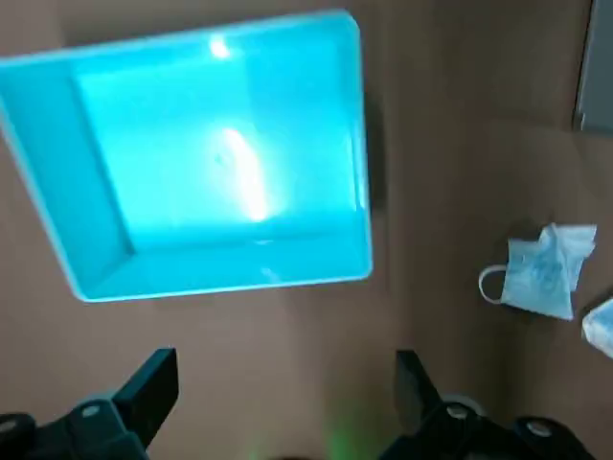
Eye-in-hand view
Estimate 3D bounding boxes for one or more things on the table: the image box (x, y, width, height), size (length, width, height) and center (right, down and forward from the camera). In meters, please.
- blue face mask: [479, 224, 117, 95]; [0.135, 0.107, 0.039]; [0.297, 0.053, 0.462] m

